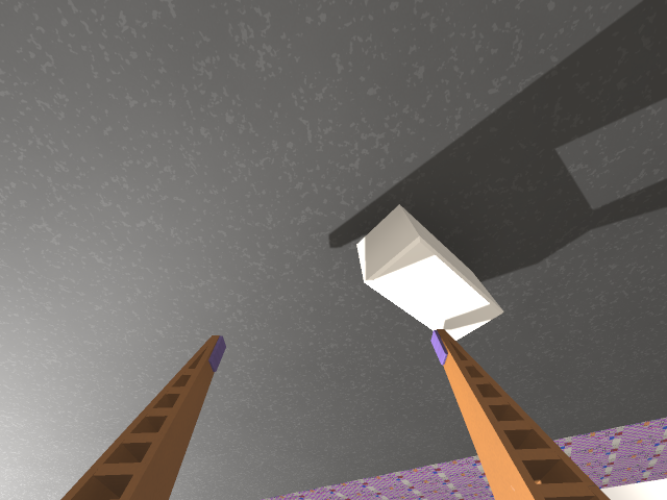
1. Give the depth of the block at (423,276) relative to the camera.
11.2 cm
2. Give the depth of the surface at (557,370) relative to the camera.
21.8 cm
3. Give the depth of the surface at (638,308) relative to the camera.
17.9 cm
